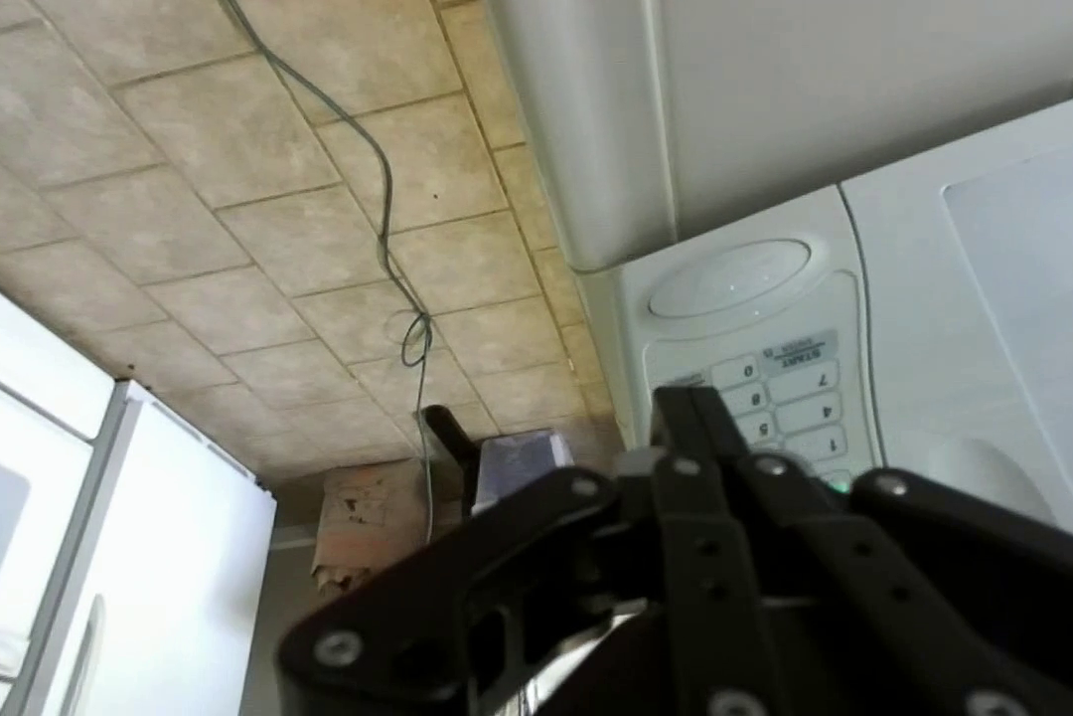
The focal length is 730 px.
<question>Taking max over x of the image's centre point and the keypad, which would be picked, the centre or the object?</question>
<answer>The object.</answer>
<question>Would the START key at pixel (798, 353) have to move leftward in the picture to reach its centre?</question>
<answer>Yes.</answer>
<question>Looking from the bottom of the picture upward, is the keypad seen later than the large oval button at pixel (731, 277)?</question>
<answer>No.</answer>
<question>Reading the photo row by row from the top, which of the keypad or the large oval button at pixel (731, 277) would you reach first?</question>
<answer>The large oval button.</answer>
